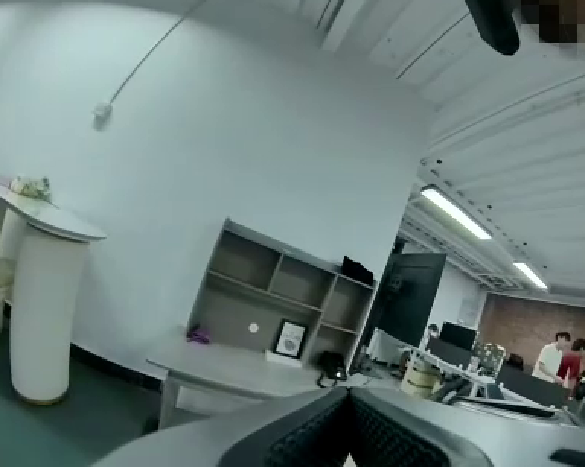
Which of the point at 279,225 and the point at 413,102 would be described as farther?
the point at 413,102

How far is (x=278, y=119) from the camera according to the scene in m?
1.341

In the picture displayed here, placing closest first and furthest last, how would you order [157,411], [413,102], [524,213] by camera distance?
1. [157,411]
2. [413,102]
3. [524,213]

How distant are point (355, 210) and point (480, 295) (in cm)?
525.8

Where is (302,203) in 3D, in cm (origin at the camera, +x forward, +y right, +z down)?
(132.2, 5.3, -17.2)

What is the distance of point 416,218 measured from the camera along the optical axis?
10.636ft

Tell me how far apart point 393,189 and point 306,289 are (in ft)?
2.883

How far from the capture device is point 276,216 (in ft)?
4.233

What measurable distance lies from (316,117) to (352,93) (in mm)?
359

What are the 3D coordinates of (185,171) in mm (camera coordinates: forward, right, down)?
(1231, -570, -335)

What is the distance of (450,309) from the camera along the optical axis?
404.3 cm

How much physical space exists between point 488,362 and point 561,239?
2111mm

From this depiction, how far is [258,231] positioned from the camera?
1267 mm

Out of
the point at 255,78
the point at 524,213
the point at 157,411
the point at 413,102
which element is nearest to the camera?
the point at 157,411

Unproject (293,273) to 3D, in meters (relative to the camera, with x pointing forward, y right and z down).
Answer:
(1.260, 0.000, 0.215)

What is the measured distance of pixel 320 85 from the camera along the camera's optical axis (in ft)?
4.654

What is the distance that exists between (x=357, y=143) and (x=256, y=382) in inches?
56.42

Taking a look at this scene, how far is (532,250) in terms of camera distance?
8.197 feet

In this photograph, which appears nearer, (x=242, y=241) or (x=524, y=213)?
(x=242, y=241)

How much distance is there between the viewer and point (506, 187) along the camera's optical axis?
1.910 metres

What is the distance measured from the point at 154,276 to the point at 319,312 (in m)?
0.887

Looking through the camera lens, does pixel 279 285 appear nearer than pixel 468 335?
Yes

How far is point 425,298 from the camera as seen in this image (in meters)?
1.349
